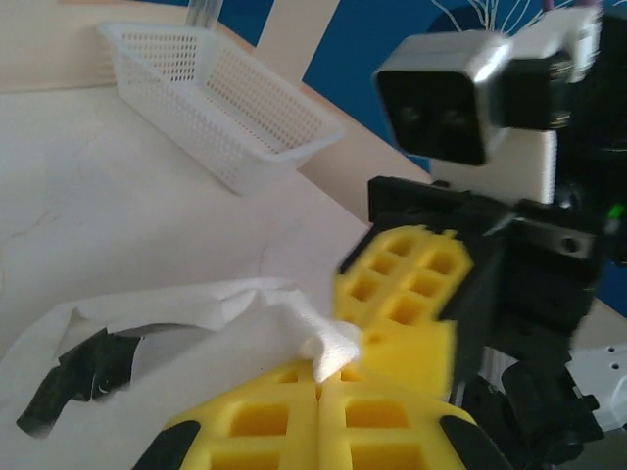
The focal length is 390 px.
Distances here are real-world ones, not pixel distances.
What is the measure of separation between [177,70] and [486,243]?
2.383 feet

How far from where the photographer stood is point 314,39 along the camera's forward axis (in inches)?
26.48

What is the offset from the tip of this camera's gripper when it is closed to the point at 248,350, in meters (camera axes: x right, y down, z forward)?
(-0.018, -0.005, 0.005)

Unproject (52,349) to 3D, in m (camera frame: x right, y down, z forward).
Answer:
(-0.216, 0.095, 0.315)

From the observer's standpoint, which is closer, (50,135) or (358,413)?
(358,413)

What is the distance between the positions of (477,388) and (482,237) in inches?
17.69

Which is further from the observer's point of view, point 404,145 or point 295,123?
point 295,123

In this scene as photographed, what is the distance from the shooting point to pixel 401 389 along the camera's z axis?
2.90 inches

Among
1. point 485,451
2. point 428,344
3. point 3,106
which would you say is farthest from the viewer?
point 3,106

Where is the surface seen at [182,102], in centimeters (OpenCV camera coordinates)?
(-18.0, -18.1, 52.5)

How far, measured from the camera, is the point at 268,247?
53.7 cm

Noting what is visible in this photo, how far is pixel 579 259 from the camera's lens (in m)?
0.143

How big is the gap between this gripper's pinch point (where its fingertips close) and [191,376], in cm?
4.1

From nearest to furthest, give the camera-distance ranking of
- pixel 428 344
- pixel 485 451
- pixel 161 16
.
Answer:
pixel 485 451
pixel 428 344
pixel 161 16

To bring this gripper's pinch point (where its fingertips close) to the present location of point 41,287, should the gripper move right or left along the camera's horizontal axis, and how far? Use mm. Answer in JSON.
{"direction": "left", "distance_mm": 253}

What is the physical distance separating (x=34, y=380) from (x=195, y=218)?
10.17 inches

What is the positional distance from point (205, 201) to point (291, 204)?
0.150 metres

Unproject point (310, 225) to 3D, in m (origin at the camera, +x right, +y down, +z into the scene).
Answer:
(-0.006, -0.014, 0.618)

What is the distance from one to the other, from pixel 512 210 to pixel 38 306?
1.250 feet

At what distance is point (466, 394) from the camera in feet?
1.658

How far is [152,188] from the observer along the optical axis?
511 millimetres

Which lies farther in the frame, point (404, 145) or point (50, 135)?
point (50, 135)

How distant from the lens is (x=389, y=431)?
0.060m

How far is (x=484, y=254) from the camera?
136 millimetres

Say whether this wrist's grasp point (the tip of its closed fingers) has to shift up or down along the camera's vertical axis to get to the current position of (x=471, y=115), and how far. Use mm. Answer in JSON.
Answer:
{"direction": "up", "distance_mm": 74}

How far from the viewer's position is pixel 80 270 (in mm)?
381
